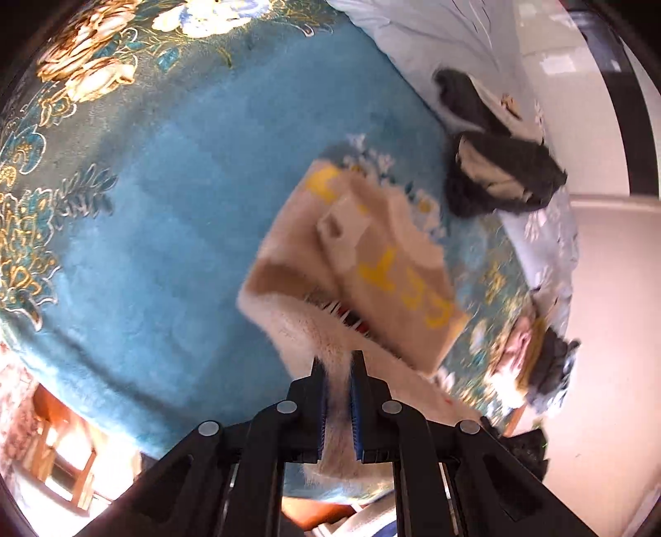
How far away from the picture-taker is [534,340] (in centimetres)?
59.9

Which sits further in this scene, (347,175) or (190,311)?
(347,175)

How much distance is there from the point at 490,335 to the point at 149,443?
75.3 cm

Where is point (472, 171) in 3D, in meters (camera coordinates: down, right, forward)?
(-0.239, 0.279, 0.421)

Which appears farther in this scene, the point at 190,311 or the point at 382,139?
the point at 382,139

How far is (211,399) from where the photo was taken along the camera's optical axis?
0.27m

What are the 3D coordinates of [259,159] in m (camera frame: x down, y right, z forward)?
(-0.155, -0.090, 0.265)

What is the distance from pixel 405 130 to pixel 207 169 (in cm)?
33.0

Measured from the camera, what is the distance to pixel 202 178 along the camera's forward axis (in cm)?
23.7

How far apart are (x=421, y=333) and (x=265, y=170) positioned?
0.980ft

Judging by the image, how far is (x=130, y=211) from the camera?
200mm

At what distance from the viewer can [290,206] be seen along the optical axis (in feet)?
0.93

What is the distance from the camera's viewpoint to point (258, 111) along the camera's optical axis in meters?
0.25

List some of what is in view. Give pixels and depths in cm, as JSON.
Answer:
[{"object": "fuzzy beige sweater", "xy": [384, 281], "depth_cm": 31.9}, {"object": "blue floral blanket", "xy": [174, 231], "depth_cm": 23.0}]

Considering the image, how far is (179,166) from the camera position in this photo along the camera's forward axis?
22.0cm

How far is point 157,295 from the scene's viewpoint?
0.748ft

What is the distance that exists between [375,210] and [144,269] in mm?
291
